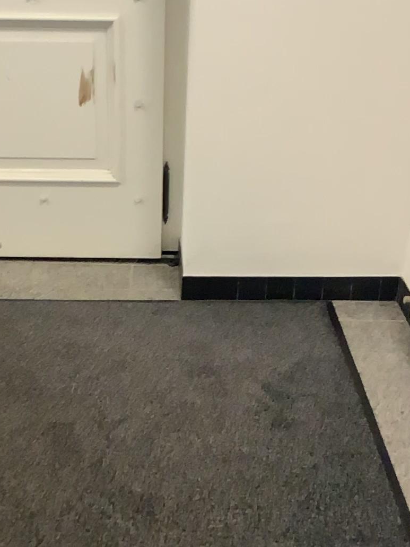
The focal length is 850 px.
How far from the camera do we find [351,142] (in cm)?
273

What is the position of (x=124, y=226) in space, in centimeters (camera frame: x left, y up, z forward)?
(30, 17, 313)

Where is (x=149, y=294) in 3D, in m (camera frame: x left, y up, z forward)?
(0.20, -0.07, 2.98)

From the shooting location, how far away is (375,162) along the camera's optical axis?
2772mm

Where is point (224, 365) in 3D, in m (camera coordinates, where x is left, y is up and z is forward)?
(-0.06, -0.28, 2.61)

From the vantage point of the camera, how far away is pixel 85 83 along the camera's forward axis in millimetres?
2881

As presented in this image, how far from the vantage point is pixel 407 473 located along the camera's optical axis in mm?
2188

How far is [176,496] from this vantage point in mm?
2072

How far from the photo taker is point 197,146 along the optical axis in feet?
8.91

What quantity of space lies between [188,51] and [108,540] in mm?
1457

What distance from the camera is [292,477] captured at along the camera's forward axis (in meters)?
2.16

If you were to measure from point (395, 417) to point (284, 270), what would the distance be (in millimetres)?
752

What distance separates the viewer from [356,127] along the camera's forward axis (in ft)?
8.89

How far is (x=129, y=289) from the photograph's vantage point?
118 inches
